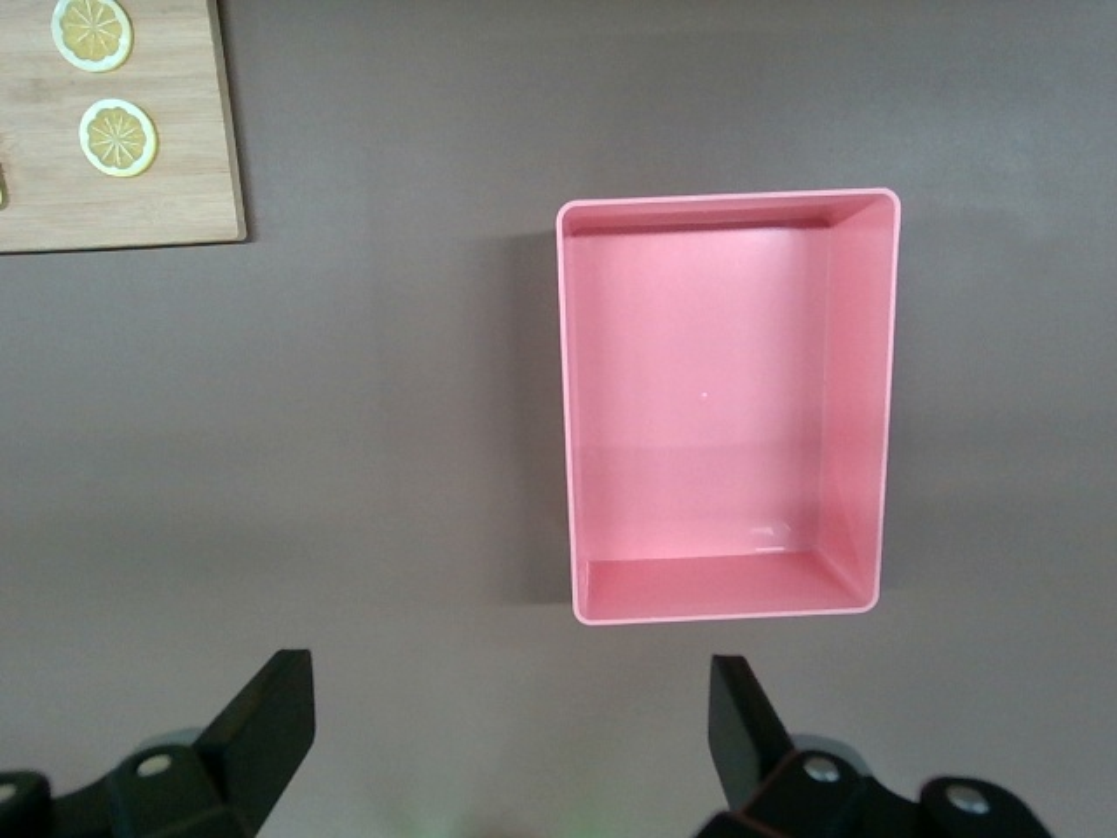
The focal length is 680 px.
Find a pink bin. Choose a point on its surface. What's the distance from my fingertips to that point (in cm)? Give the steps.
Where the fingertips would meet: at (518, 667), depth ≈ 16.4 cm
Pink bin: at (726, 318), depth ≈ 58.1 cm
Ahead = object depth − fingertip depth = 58.1 − 16.4 = 41.7 cm
Right of the fingertips ≈ 15.2 cm
Down from the fingertips ≈ -14.9 cm
Distance = √(ahead² + right² + down²) = √(41.7² + 15.2² + (-14.9)²) = 46.8 cm
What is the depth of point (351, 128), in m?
0.550
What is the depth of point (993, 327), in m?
0.582
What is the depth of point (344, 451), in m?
0.606
